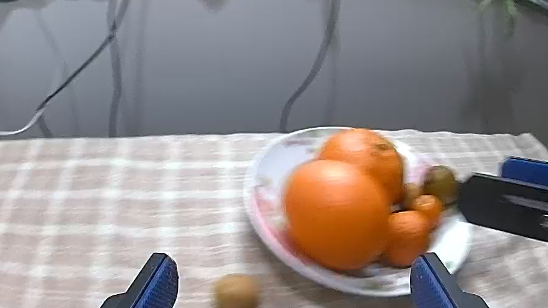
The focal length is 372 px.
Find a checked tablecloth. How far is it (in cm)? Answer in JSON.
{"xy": [61, 181], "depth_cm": 27.8}
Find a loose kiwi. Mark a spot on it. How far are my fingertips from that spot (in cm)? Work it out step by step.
Where the fingertips would meet: at (294, 256), depth ~ 13.1 cm
Loose kiwi: at (237, 296), depth ~ 21.0 cm
Forward = object depth - fingertip depth = 21.0 - 13.1 = 7.9 cm
Right of the fingertips ~ -3.4 cm
Down from the fingertips ~ 4.7 cm
Straight-line distance = sqrt(forward**2 + right**2 + down**2) = sqrt(7.9**2 + (-3.4)**2 + 4.7**2) = 9.8 cm
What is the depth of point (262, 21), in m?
0.459
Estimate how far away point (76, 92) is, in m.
0.454
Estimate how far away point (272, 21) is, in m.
0.462
